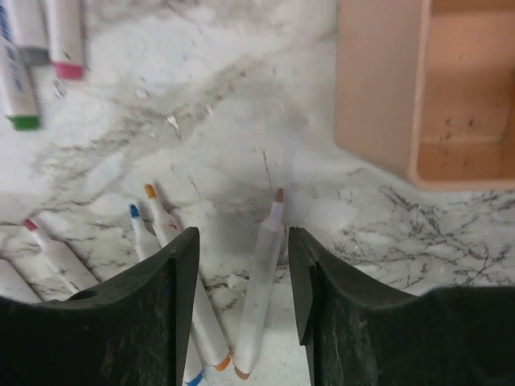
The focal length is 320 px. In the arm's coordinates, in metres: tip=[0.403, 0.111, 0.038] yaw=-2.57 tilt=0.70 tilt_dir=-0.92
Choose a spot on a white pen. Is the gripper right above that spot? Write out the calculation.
White pen: at (270, 233)
Where the gripper would land: (247, 222)
Offset right in the image ≈ 0.013 m
Offset up in the image ≈ -0.006 m
Image right, in the arm's axes = (cos(yaw), sin(yaw)) = (cos(-2.57), sin(-2.57)) = (-0.841, -0.541)
Image up, in the arm's axes = (-sin(yaw), cos(yaw)) = (0.541, -0.841)
Move = offset right * image right + offset up * image up = 0.013 * (-0.841, -0.541) + (-0.006) * (0.541, -0.841) = (-0.014, -0.002) m
New position = tip + move = (0.403, 0.111) + (-0.014, -0.002) = (0.389, 0.109) m
Length of the move = sqrt((-0.014)^2 + (-0.002)^2) = 0.014 m
Lined up (within 0.02 m)? 0.014 < 0.02, so yes
